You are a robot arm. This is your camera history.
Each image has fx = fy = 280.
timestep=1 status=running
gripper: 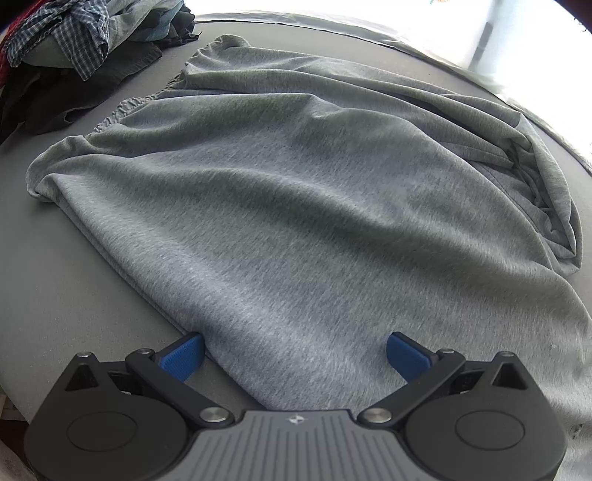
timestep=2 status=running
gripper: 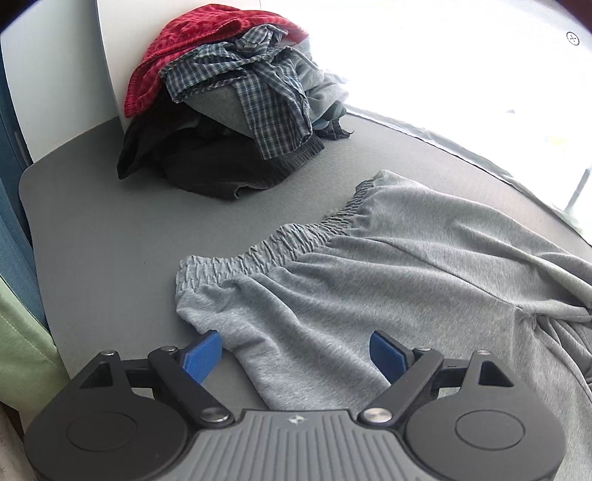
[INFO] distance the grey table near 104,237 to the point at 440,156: 63.8 cm.
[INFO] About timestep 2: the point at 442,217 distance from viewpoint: 32.3 cm.
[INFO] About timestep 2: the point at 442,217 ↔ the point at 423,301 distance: 13.8 cm.
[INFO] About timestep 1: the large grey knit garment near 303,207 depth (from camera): 17.2 cm.
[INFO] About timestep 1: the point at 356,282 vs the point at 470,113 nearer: The point at 356,282.
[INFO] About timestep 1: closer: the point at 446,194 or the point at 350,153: The point at 446,194.
